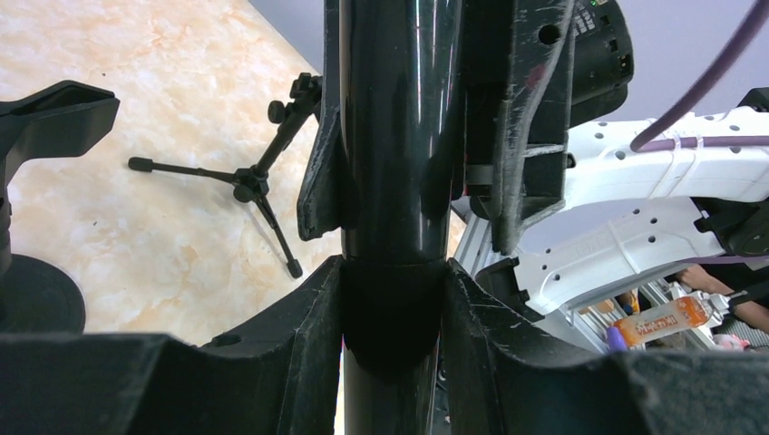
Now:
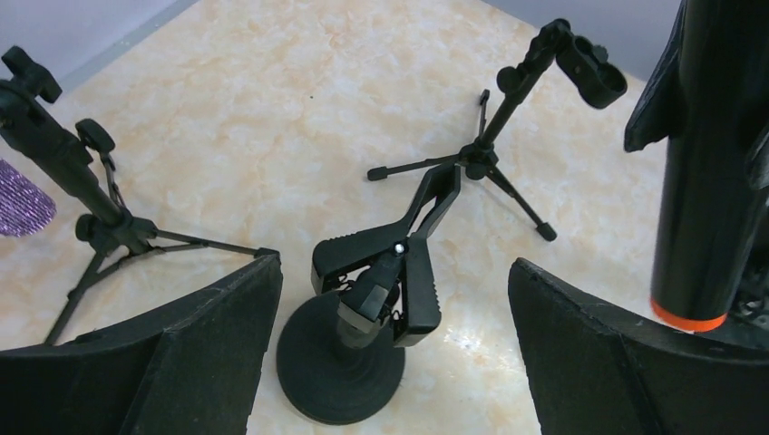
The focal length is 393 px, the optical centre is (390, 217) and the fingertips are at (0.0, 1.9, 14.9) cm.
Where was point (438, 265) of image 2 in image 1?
[168, 267]
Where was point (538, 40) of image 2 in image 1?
[299, 83]
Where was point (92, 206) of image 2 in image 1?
out of view
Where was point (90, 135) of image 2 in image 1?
out of view
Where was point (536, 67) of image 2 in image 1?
[300, 109]
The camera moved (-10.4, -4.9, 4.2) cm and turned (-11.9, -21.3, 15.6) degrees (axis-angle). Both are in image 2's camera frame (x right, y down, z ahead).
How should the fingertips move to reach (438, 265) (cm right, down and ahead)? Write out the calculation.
Match in image 1: (168, 267)
Lens distortion: small
Without the rotation = (168, 267) rotated by (11.9, 21.3, -15.6) degrees = (342, 216)
Disparity in x = 342 - 438 = -96 px
Pixels from centre = 342 - 390 = -48 px
Depth = (focal length * move right - pixels from centre * move ahead) / disparity = (393 * (-10.4) - (-48) * 4.2) / (-96) = (-4087.2 - (-201.6)) / (-96) = -3885.6 / (-96) = 40.5 cm
Right of the camera = (x - centre x) * depth / focal length = (438 - 390) * 40.5 / 393 = 4.9 cm
Down from the camera = (y - centre y) * depth / focal length = (265 - 217) * 40.5 / 393 = 4.9 cm
Offset = (right, down, depth) - fingertips = (4.9, 4.9, 40.5) - (0.0, 1.9, 14.9) = (4.9, 3.0, 25.6) cm
If I closed now, would that point be between the fingertips? no
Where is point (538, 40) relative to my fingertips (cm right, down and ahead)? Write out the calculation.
Match in image 1: (299, 83)
Lens distortion: small
Without the rotation = (299, 83) rotated by (11.9, 21.3, -15.6) degrees = (398, 2)
Disparity in x = 398 - 538 = -140 px
Pixels from centre = 398 - 390 = 8 px
Depth = (focal length * move right - pixels from centre * move ahead) / disparity = (393 * (-10.4) - 8 * 4.2) / (-140) = (-4087.2 - 33.6) / (-140) = -4120.8 / (-140) = 29.4 cm
Right of the camera: about 11.1 cm
Down from the camera: about -13.4 cm
Offset = (right, down, depth) - fingertips = (11.1, -13.4, 29.4) - (0.0, 1.9, 14.9) = (11.1, -15.3, 14.5) cm
If I closed now, would that point be between the fingertips? no
